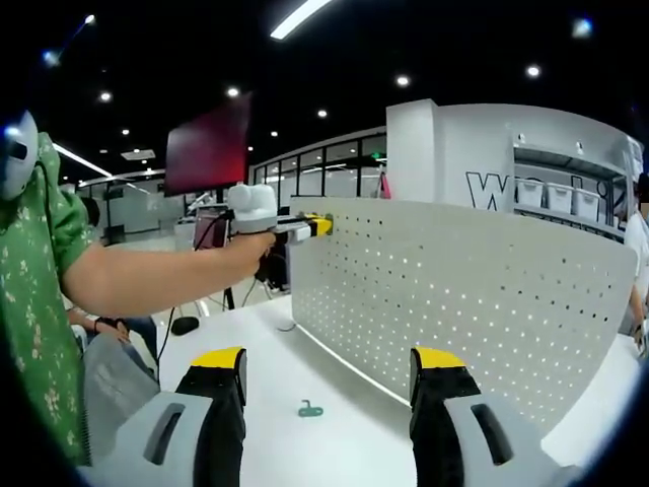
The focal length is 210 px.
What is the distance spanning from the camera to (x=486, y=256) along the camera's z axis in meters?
0.21

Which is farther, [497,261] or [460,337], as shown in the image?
[460,337]

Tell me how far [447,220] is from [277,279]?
8.792ft

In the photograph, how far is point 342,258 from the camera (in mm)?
422

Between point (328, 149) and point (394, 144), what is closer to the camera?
point (394, 144)

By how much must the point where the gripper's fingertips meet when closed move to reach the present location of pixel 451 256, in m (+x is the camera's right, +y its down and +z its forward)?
(0.153, -0.048, 0.124)

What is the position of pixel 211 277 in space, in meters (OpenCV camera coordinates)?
(-0.163, 0.037, 0.266)

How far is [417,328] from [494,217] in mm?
203

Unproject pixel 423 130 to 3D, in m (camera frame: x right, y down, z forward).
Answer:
(1.180, -1.494, 2.163)

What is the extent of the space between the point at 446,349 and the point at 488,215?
20.2cm

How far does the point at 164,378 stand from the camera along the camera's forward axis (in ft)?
1.03

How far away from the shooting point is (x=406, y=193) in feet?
8.30

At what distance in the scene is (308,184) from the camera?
4.95m

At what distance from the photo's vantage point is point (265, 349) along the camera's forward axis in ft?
1.63

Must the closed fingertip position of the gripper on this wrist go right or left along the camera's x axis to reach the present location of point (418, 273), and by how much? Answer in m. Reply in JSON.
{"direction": "right", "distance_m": 0.122}

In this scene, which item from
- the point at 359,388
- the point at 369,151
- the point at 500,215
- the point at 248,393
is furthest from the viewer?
the point at 369,151

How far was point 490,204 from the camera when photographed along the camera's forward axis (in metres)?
1.94

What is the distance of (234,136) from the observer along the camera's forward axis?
2.021 ft

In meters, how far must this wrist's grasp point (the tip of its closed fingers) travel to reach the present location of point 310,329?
0.46

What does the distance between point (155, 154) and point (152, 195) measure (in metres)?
1.11

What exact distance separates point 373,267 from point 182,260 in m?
0.30

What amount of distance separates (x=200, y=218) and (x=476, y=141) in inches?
113.91

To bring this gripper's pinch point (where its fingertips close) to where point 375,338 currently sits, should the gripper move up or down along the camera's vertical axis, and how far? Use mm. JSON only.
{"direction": "down", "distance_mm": 111}

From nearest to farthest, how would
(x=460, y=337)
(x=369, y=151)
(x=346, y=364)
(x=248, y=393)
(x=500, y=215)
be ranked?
(x=500, y=215)
(x=460, y=337)
(x=248, y=393)
(x=346, y=364)
(x=369, y=151)

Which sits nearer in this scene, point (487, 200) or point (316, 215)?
point (316, 215)

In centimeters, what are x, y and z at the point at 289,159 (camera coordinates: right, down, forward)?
(-101.8, -240.4, 524.0)

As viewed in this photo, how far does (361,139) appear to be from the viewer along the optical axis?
3828mm
